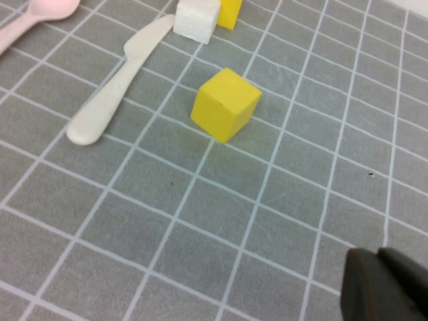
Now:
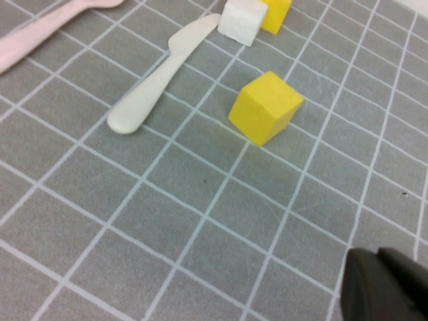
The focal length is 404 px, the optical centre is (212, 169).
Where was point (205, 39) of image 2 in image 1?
[162, 41]
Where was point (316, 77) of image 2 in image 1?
[276, 69]
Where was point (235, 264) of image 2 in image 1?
[208, 262]
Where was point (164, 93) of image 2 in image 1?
[124, 99]
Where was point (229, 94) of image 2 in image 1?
[189, 94]
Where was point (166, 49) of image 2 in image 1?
[123, 54]
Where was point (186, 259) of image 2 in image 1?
[159, 264]
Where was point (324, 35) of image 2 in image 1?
[281, 26]
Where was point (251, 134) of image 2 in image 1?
[214, 132]
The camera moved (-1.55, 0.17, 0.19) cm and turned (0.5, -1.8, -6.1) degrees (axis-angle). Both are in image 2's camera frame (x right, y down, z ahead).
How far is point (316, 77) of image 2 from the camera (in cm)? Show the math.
In image 1: (276, 69)
Lens distortion: small
Without the rotation = (276, 69) rotated by (-0.5, 1.8, 6.1) degrees = (299, 80)
Shift in x = 299 − 316 = -17 px
Pixels from centre = 299 − 212 = 87 px
Depth = (focal length × move right − pixels from centre × move ahead) ÷ shift = (404 × (-1.55) − 87 × 0.19) ÷ (-17) = (-626.2 − 16.53) ÷ (-17) = -642.73 ÷ (-17) = 37.8 cm
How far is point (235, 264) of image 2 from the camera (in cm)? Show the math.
In image 1: (208, 262)
Lens distortion: small
Without the rotation = (208, 262) rotated by (-0.5, 1.8, 6.1) degrees = (211, 265)
Shift in x = 211 − 235 = -24 px
Pixels from centre = 211 − 212 = -1 px
Depth = (focal length × move right − pixels from centre × move ahead) ÷ shift = (404 × (-1.55) − (-1) × 0.19) ÷ (-24) = (-626.2 − (-0.19)) ÷ (-24) = -626.01 ÷ (-24) = 26.1 cm
